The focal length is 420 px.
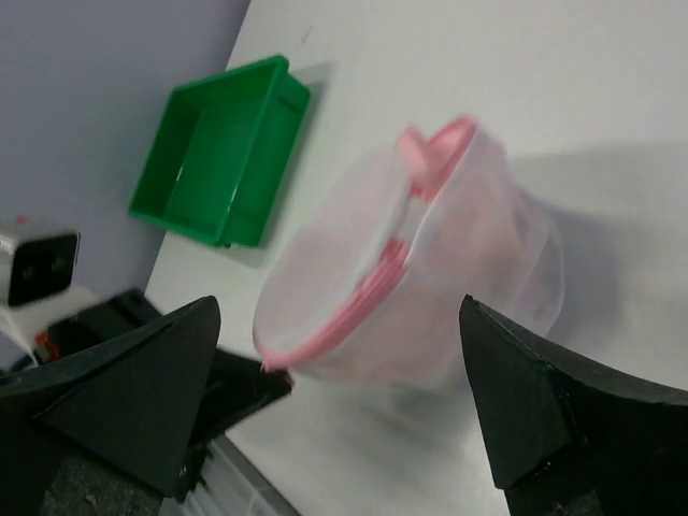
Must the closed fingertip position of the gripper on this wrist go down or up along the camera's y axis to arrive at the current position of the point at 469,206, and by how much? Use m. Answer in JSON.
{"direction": "up", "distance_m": 0.041}

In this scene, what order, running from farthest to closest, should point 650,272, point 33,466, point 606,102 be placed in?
point 606,102 > point 650,272 > point 33,466

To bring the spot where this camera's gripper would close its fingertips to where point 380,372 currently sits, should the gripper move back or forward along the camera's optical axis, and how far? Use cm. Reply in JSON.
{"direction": "forward", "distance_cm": 7.2}

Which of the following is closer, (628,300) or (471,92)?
(628,300)

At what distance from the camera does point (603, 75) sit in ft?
0.96

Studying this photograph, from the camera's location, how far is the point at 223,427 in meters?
0.24

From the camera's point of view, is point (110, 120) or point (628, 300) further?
point (110, 120)

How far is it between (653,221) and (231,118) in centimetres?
61.5

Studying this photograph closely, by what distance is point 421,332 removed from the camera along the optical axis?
20.8 cm

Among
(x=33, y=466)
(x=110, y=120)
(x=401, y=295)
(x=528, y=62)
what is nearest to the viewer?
(x=33, y=466)

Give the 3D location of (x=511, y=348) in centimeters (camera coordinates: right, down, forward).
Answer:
(3.8, 2.2, 10.1)

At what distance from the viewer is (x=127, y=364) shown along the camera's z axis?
0.296 feet

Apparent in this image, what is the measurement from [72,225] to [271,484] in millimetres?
554

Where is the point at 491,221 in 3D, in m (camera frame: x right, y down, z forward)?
(0.066, -0.016, 0.202)

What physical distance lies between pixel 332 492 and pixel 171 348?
304 mm

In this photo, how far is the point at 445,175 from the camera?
0.619ft

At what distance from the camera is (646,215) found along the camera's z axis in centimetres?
25.2

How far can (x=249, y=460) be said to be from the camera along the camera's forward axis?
445 mm

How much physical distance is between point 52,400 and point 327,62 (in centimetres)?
54.8

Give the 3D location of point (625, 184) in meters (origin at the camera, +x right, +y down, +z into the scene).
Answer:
(0.172, -0.045, 0.264)

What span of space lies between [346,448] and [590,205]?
267 millimetres

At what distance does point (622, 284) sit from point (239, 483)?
0.40 meters

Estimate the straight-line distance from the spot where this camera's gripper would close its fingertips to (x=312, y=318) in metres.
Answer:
0.07

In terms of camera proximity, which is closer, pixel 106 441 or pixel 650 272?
pixel 106 441

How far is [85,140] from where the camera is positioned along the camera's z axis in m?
0.69

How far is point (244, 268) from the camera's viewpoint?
545 mm

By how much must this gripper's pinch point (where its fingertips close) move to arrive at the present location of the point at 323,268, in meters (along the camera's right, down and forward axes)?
(-0.012, -0.011, 0.097)
